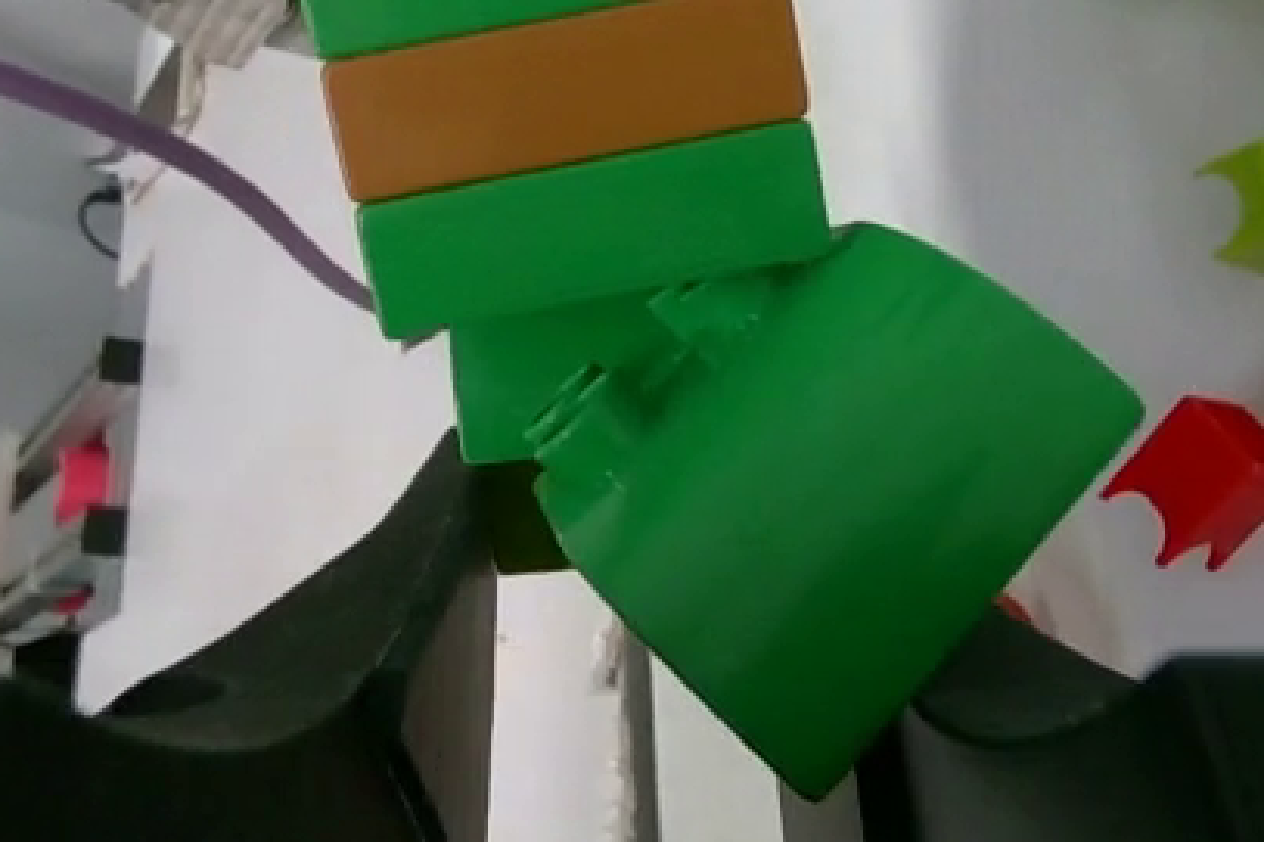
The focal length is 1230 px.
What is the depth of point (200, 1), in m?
0.343
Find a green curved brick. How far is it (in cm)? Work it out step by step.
Location: (846, 442)
Opposite edges: (649, 647), (974, 270)
Apparent size = sqrt((974 - 649)**2 + (647 - 270)**2) = 498 px
True size ~ 3.1 cm
Distance = focal length * true size / apparent size = 1230 * 3.1 / 498 = 7.7 cm
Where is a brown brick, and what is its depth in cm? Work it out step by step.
Location: (703, 63)
Opposite edges: (336, 134), (797, 47)
Apparent size = sqrt((797 - 336)**2 + (134 - 47)**2) = 469 px
True size ~ 3.0 cm
Distance = focal length * true size / apparent size = 1230 * 3.0 / 469 = 7.9 cm
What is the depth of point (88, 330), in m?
1.568
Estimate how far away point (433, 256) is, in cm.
8.1
